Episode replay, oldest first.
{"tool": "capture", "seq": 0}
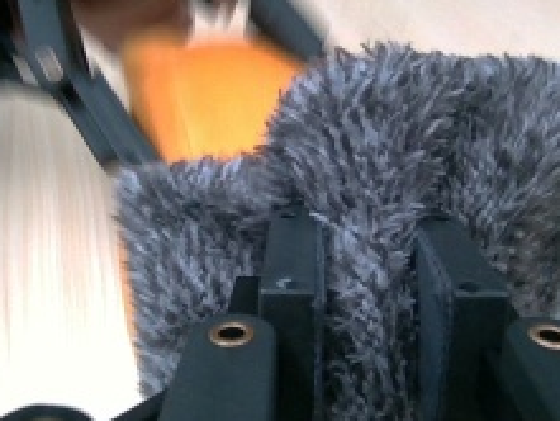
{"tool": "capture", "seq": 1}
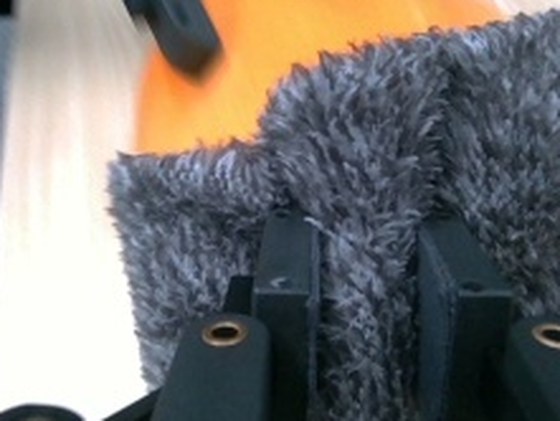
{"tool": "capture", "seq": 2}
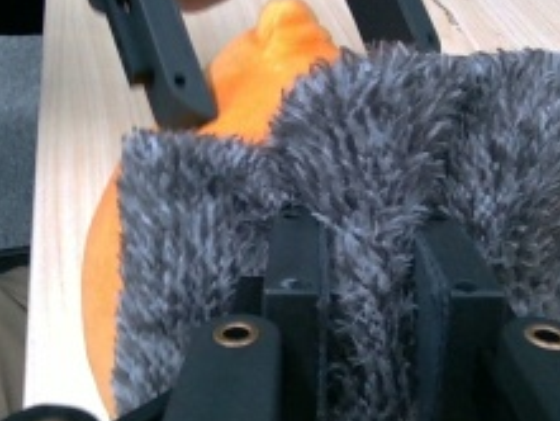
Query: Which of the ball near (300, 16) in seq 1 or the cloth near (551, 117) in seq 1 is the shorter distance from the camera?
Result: The cloth
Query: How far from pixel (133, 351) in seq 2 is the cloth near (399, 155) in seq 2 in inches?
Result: 2.1 inches
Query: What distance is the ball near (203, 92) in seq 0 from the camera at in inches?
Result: 5.5 inches
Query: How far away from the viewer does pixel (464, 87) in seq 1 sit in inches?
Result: 3.3 inches
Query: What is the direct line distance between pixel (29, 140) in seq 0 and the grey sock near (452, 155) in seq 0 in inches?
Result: 12.1 inches
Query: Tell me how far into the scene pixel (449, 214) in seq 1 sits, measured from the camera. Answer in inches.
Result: 3.5 inches
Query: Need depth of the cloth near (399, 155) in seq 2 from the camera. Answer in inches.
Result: 3.4 inches
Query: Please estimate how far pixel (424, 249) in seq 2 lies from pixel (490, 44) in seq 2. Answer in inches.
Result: 12.1 inches
